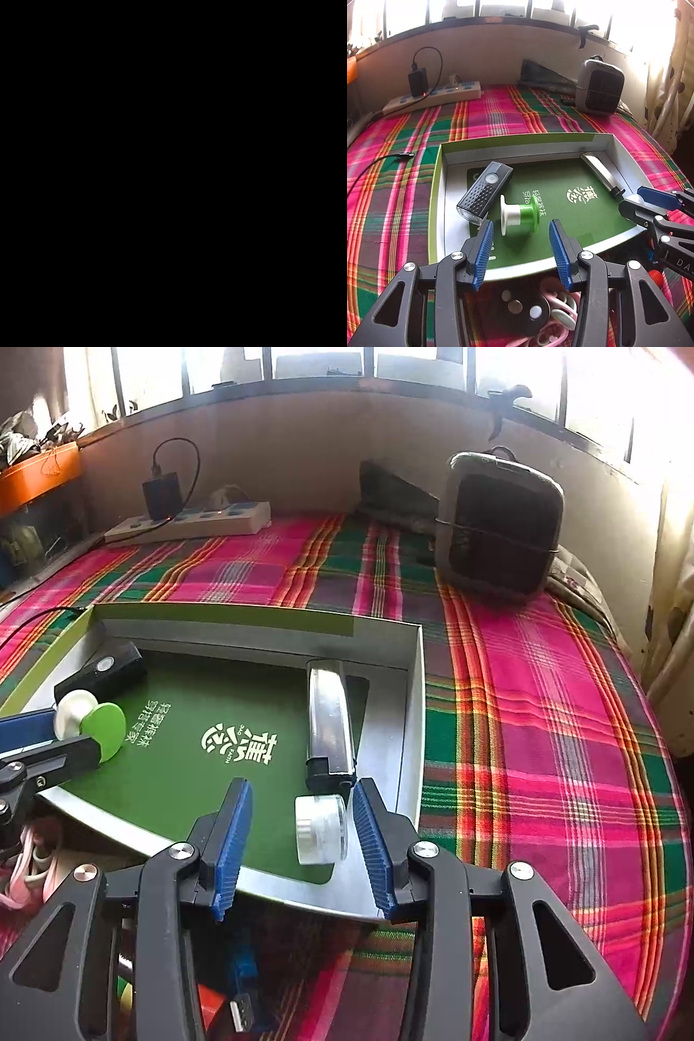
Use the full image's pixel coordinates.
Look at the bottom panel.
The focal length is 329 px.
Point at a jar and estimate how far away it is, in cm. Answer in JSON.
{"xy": [322, 831], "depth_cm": 11.0}
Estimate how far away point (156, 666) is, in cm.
21.0
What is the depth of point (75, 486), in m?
0.408
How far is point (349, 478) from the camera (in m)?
0.375
